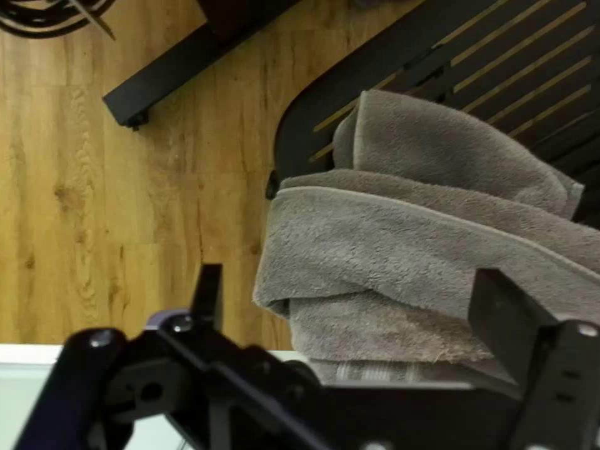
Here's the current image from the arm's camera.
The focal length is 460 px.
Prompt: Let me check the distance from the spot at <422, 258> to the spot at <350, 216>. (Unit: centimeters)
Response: 6.8 centimeters

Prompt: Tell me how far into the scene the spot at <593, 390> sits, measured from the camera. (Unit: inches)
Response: 3.6 inches

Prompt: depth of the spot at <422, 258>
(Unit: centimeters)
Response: 36.8 centimeters

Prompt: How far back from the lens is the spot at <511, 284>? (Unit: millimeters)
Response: 148 millimeters

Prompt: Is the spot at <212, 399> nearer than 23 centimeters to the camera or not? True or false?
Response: true

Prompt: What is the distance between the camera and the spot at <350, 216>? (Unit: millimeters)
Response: 396 millimeters

